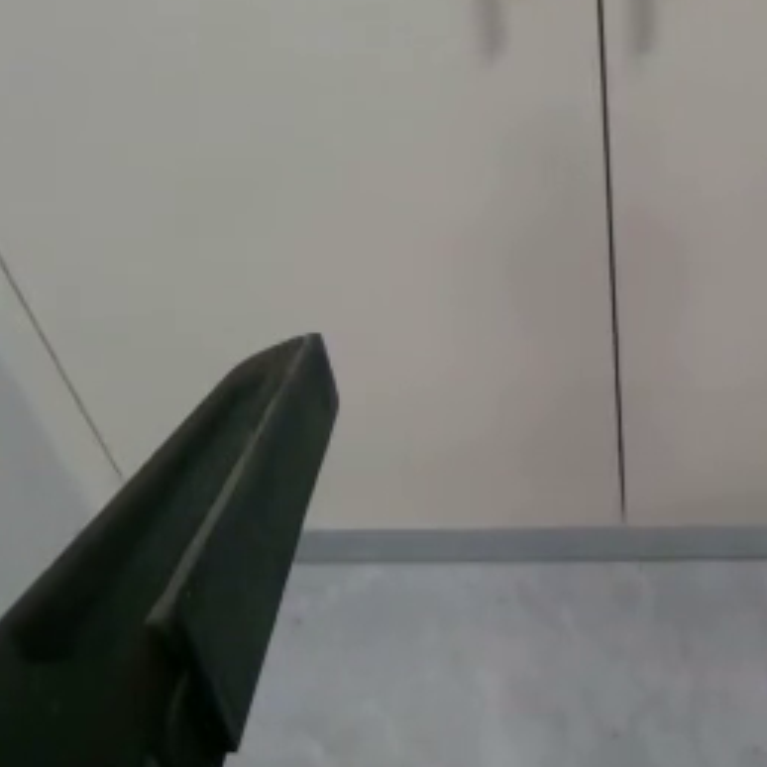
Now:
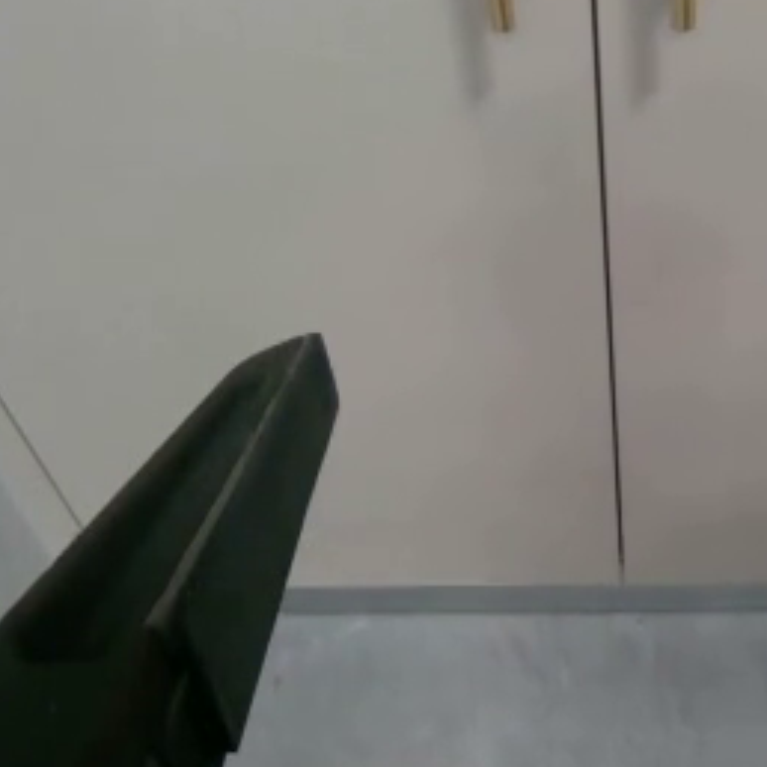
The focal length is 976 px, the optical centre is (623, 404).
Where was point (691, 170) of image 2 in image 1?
[686, 122]
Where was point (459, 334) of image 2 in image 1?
[473, 279]
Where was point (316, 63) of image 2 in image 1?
[346, 22]
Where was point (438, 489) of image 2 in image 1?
[452, 431]
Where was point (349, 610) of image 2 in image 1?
[362, 559]
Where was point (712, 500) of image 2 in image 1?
[708, 443]
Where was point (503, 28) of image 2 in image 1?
out of view
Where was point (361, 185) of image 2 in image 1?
[385, 137]
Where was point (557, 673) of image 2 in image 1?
[562, 616]
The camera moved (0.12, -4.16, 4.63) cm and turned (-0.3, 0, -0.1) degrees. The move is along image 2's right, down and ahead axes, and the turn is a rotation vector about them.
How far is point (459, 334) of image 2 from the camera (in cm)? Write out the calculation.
Match in image 1: (473, 279)
Lens distortion: small
Without the rotation = (473, 279) rotated by (0.3, 0, 0.1) degrees = (473, 274)
Disparity in y = 274 - 334 = -60 px
Pixels from centre = 274 - 404 = -130 px
Depth = (focal length × move down - pixels from centre × move ahead) / disparity = (976 × (-4.16) - (-130) × 4.63) / (-60) = (-4060.16 - (-601.9)) / (-60) = -3458.26 / (-60) = 57.6 cm
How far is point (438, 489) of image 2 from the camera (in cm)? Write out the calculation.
Match in image 1: (452, 431)
Lens distortion: small
Without the rotation = (452, 431) rotated by (0.3, 0, 0.1) degrees = (452, 426)
Disparity in y = 426 - 489 = -63 px
Pixels from centre = 426 - 404 = 22 px
Depth = (focal length × move down - pixels from centre × move ahead) / disparity = (976 × (-4.16) - 22 × 4.63) / (-63) = (-4060.16 - 101.86) / (-63) = -4162.02 / (-63) = 66.1 cm
